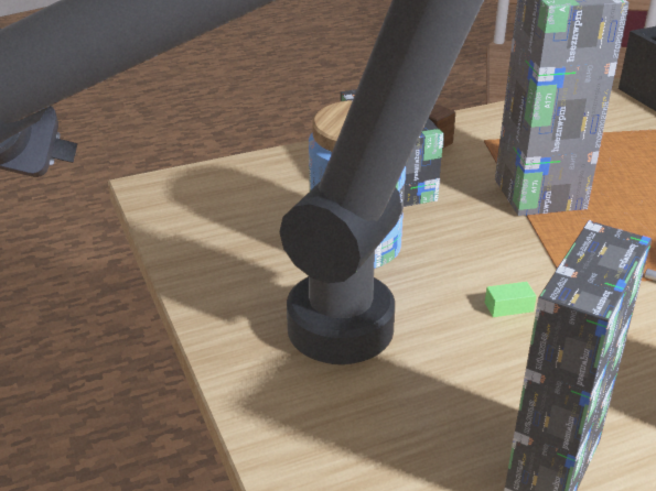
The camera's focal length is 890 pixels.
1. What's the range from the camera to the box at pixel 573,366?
Depth: 0.489 meters.
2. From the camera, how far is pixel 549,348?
It's about 0.492 meters away.
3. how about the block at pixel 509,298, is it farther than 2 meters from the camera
no
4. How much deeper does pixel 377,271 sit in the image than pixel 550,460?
Pixel 377,271 sits 0.253 meters further back.
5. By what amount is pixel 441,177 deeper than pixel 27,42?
0.427 meters more distance.
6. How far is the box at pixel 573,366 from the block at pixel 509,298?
roughly 0.239 meters
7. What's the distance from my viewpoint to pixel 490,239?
Its depth is about 0.828 meters.
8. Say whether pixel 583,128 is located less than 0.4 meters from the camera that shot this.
no
